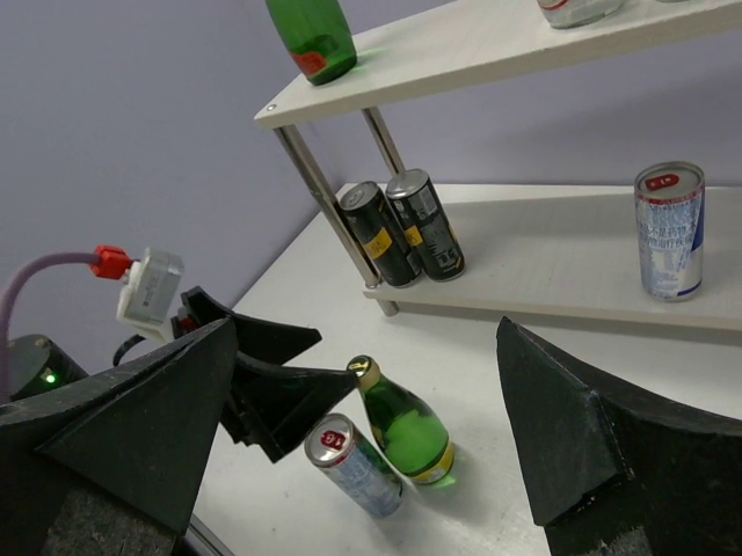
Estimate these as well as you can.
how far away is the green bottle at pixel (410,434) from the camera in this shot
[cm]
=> Close to 44 centimeters.
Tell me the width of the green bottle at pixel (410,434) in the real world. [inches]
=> Looks like 2 inches.
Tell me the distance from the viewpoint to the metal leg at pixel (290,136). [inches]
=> It's about 20 inches away.
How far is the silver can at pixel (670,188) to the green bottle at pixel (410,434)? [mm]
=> The distance is about 317 millimeters.
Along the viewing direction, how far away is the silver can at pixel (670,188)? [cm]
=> Somewhere near 38 centimeters.
